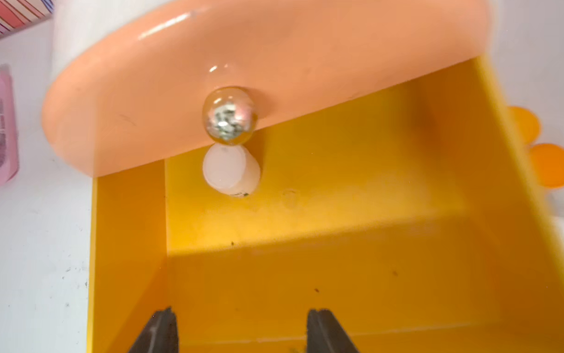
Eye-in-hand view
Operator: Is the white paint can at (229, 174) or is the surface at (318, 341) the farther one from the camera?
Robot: The white paint can at (229, 174)
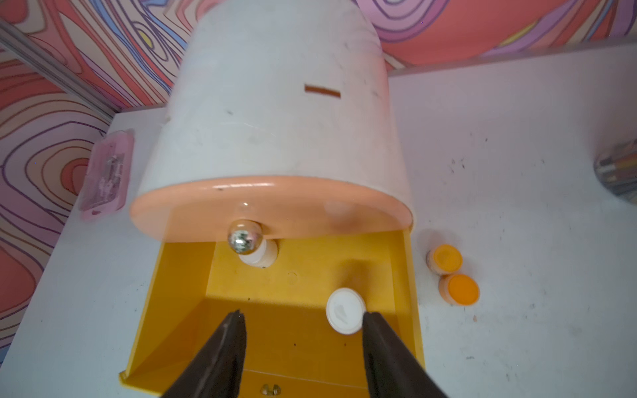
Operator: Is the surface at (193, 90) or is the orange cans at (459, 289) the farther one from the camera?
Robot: The orange cans at (459, 289)
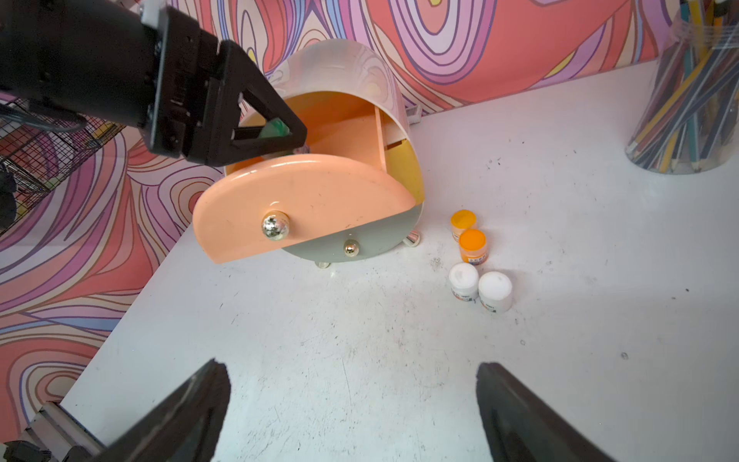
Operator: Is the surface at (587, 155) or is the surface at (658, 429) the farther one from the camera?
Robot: The surface at (587, 155)
